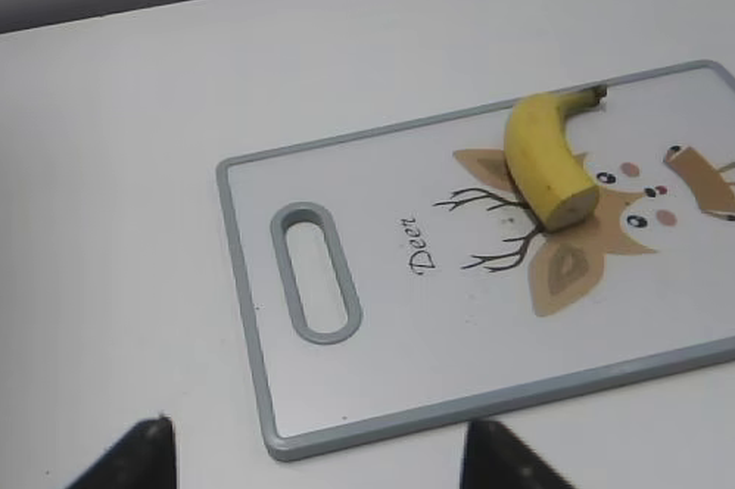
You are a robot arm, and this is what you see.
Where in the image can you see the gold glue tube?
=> can't see any gold glue tube
